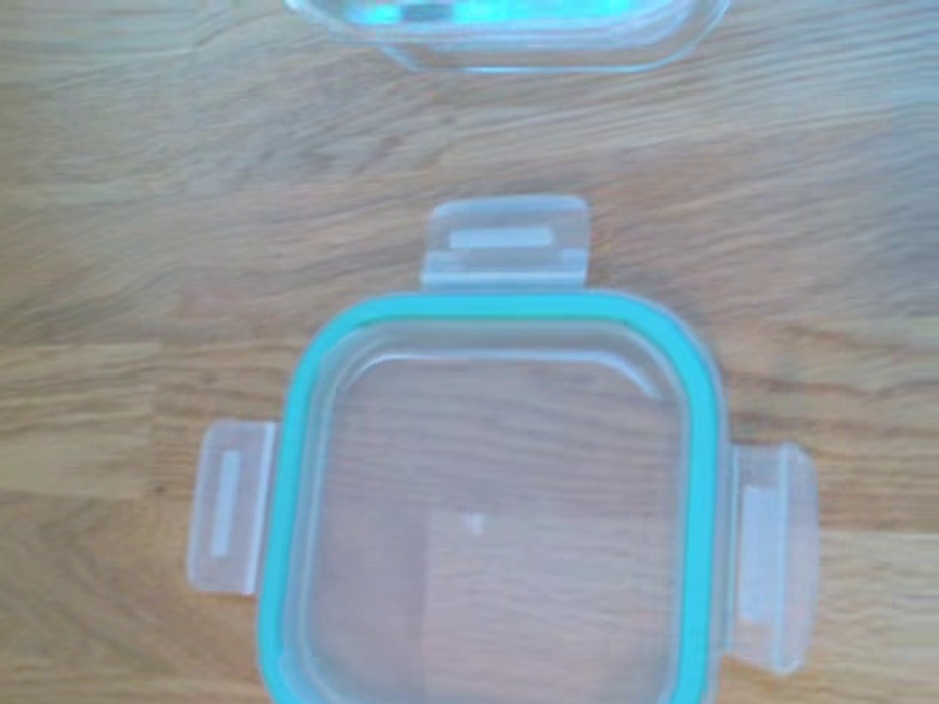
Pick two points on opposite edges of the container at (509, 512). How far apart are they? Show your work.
Physical size ≈ 17.4 cm
Opposite edges: (203, 450), (800, 450)
Apparent size = 800 − 203 = 597 px
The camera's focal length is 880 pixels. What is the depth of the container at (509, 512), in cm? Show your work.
Distance = focal length × physical size ÷ apparent size = 880 × 17.4 ÷ 597 = 25.6 cm
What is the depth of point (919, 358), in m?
0.212
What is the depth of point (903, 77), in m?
0.226
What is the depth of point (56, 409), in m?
0.302
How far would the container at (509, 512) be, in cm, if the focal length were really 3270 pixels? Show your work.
Distance = focal length × physical size ÷ apparent size = 3270 × 17.4 ÷ 597 = 95.3 cm
